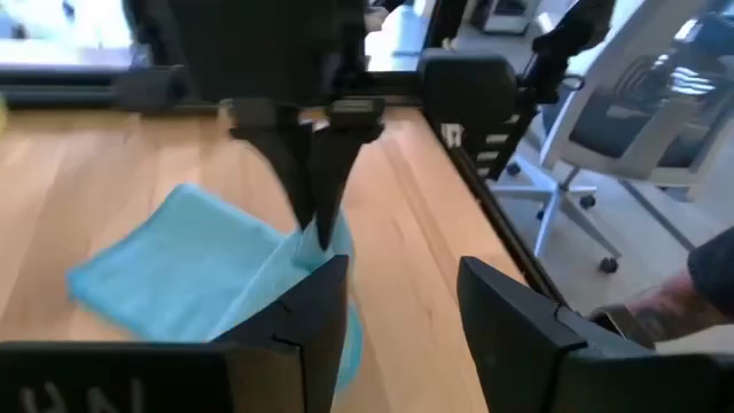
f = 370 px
Please say whether the teal cloth @ (200, 269) lies to the right of the robot's hand. (Y/N)
Answer: N
